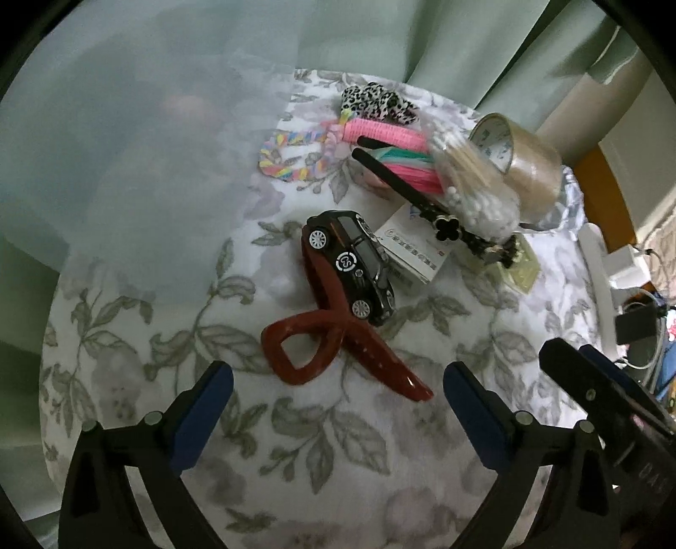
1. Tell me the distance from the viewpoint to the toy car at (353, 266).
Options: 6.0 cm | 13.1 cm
13.1 cm
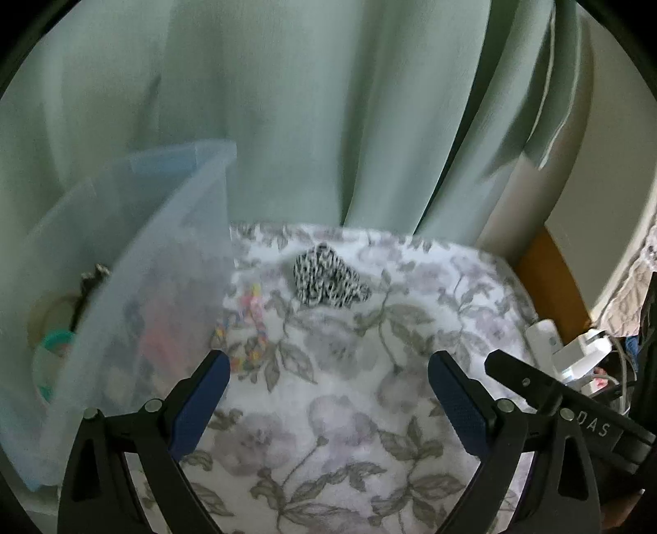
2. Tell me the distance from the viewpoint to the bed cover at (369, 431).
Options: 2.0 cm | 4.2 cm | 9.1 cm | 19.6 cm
19.6 cm
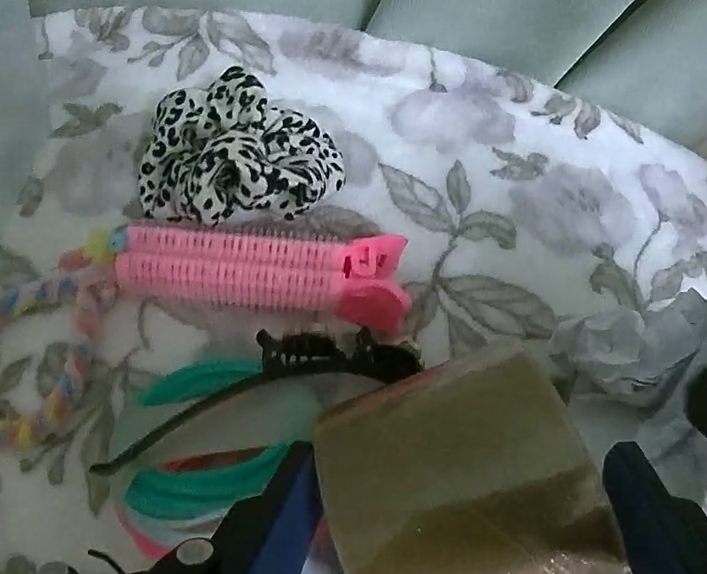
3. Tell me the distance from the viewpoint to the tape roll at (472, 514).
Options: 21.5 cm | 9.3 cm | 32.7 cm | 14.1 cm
9.3 cm
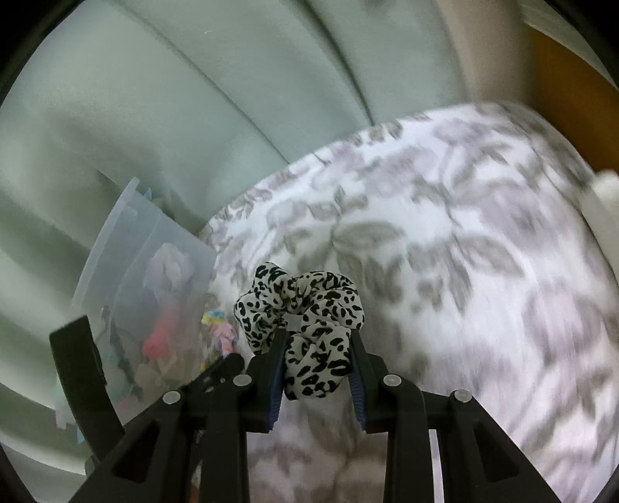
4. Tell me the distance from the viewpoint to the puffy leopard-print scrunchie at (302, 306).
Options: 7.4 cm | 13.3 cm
13.3 cm
